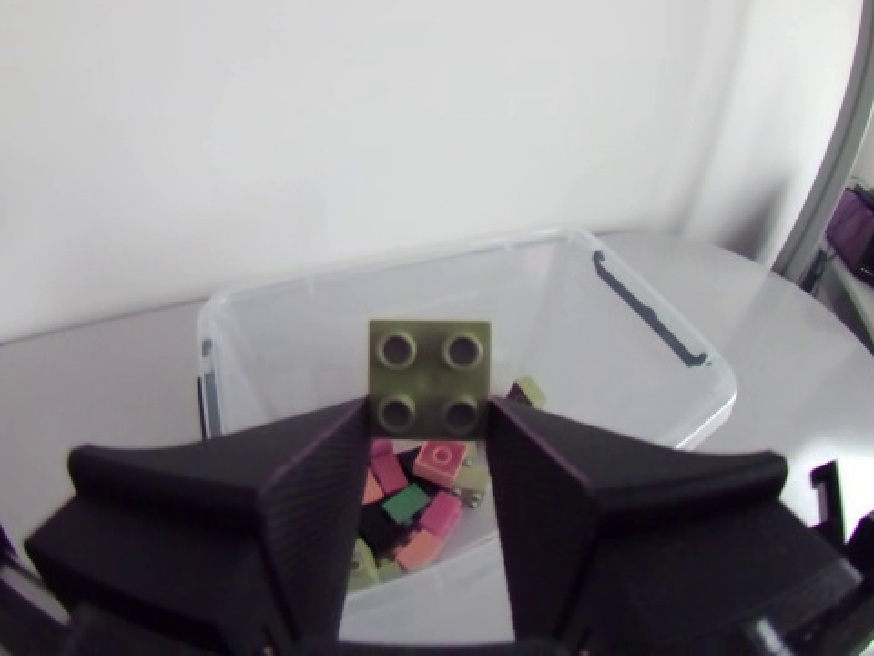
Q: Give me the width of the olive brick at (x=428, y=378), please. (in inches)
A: The olive brick at (x=428, y=378): about 1 inch.
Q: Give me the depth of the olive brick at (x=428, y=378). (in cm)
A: It's about 10 centimetres away.
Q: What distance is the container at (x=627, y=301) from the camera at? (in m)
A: The container at (x=627, y=301) sits about 0.28 metres away.
